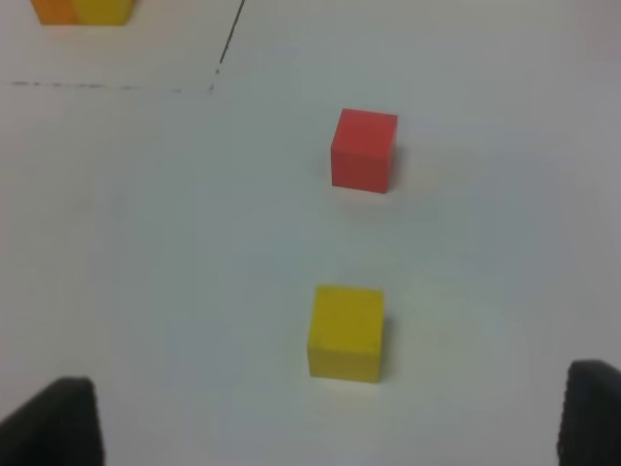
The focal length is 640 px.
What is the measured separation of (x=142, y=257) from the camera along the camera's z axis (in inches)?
16.64

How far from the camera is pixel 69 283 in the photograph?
0.413m

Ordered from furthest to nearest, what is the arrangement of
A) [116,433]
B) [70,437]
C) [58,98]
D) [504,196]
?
[58,98]
[504,196]
[116,433]
[70,437]

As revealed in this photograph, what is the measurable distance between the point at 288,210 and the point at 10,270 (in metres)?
0.187

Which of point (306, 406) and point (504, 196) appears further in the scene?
point (504, 196)

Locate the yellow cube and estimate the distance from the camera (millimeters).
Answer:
(346, 333), 343 millimeters

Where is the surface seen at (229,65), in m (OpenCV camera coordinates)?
(-0.067, -0.138, 0.536)

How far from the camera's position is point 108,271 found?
417mm

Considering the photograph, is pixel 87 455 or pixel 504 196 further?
pixel 504 196

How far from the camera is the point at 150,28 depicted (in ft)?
1.876

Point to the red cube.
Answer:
[364, 151]

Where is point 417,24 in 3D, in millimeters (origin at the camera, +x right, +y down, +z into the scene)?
(90, -176, 553)

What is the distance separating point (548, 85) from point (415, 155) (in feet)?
0.410

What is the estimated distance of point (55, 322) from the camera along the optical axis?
395 mm

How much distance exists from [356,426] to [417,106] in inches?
10.04

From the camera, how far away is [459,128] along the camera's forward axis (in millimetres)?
477

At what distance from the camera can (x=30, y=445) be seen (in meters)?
0.093

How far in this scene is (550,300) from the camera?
0.386 meters

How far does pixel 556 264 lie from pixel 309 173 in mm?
173
